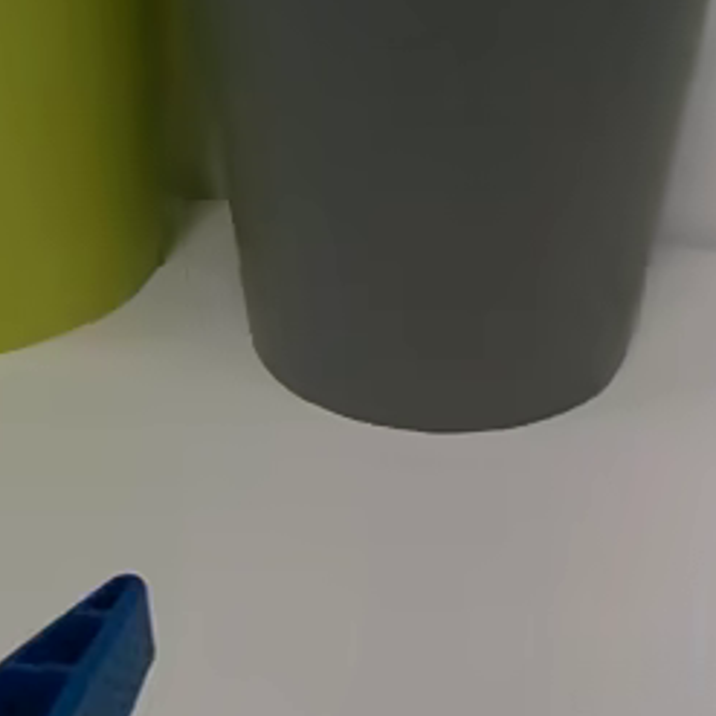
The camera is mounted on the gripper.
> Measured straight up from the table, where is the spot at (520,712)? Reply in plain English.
Its height is 0.0 centimetres.
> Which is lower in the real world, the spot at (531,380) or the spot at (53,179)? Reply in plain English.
The spot at (531,380) is lower.
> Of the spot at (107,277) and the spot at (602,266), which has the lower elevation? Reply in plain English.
The spot at (107,277) is lower.
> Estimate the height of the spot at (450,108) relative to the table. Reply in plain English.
It's 12.6 centimetres up.
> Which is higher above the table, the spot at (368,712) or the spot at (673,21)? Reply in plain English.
The spot at (673,21) is higher.
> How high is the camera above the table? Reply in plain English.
The camera is at 24.0 centimetres.
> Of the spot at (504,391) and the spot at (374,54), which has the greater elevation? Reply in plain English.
The spot at (374,54) is higher.
